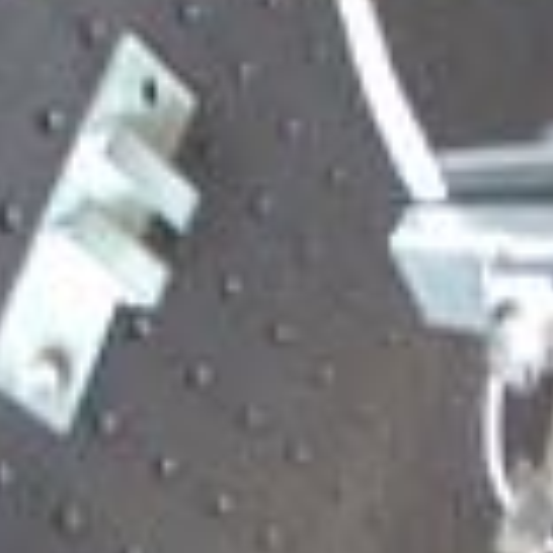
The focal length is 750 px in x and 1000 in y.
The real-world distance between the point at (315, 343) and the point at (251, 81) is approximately 7.4 cm.
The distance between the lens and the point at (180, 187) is 20.3 cm.
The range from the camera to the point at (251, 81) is 24.9 cm.
